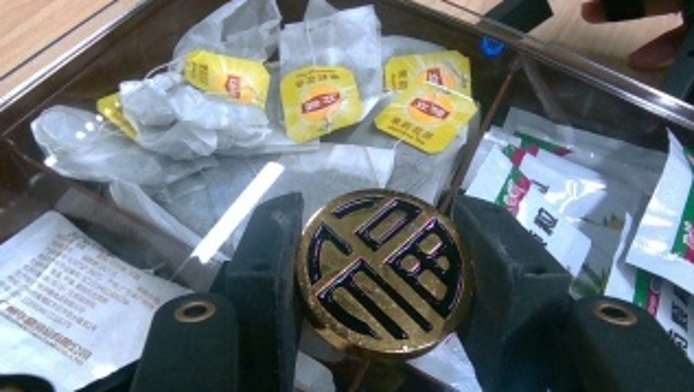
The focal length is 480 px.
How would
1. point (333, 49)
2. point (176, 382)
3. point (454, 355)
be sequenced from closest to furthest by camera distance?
point (176, 382)
point (454, 355)
point (333, 49)

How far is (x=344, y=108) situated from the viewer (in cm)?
16.6

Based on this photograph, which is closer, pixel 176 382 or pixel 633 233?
pixel 176 382

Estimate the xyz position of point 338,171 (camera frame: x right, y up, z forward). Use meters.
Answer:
(-0.003, 0.008, 0.163)

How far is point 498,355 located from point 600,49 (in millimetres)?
263

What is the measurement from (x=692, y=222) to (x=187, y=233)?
0.477ft

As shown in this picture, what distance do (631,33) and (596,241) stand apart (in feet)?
0.674

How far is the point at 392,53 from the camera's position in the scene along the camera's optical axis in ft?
0.634

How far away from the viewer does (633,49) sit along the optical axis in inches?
11.17

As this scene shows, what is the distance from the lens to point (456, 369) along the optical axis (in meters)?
0.118

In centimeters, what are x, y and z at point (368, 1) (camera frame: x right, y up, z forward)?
(0.9, 7.7, 19.2)

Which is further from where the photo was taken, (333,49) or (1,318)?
(333,49)

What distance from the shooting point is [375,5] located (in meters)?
0.192

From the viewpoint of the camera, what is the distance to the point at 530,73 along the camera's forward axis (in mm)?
182

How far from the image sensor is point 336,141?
0.170 metres

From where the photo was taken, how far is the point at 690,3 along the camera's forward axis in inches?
7.96

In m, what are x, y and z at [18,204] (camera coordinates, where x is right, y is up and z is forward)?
(-0.106, -0.003, 0.149)

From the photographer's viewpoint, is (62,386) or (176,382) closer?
(176,382)

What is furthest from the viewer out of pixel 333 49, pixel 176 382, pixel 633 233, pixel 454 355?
pixel 333 49

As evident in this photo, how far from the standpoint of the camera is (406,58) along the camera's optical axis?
19.2 centimetres

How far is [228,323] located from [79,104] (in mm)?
126

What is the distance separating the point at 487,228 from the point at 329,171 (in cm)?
8.3

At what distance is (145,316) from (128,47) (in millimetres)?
96
